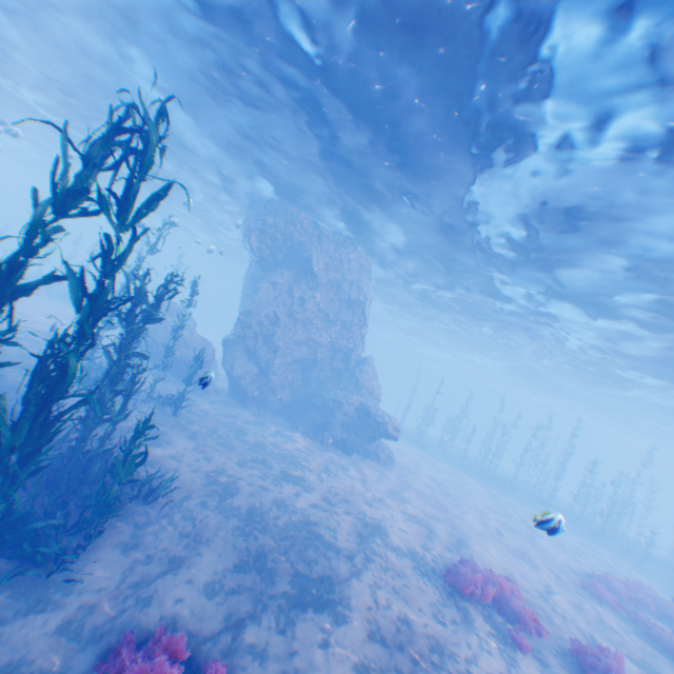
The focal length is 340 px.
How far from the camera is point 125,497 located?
8438mm

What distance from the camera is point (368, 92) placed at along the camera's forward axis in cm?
1055

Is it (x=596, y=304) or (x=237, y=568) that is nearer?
(x=237, y=568)

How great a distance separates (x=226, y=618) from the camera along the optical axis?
6277mm

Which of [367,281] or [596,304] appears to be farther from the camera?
[367,281]

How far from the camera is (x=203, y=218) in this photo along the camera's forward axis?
34906 mm

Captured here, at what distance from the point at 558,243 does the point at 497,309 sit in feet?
35.9

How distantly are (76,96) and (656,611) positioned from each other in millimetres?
39319

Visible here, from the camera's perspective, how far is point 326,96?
37.5 ft

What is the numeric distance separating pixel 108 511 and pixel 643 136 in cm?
1514

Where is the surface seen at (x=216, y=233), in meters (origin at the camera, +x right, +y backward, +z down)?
(-14.01, -39.16, -12.05)

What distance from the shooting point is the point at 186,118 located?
1675 cm

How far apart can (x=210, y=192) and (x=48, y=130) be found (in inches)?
604

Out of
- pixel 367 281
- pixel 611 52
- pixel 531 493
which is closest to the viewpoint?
pixel 611 52

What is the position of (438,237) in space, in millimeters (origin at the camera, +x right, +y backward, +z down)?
(5353, -17750, -5242)

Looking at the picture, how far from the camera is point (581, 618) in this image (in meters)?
11.2

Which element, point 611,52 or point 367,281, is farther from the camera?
point 367,281

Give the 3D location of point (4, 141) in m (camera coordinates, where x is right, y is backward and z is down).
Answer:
(-38.61, -39.16, -22.70)

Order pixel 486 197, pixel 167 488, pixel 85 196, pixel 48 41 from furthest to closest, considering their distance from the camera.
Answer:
pixel 48 41, pixel 486 197, pixel 167 488, pixel 85 196

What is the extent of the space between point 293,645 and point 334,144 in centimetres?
1554

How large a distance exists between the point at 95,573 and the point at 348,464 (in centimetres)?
1209

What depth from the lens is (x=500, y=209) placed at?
13.4m

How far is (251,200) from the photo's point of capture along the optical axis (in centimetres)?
2409
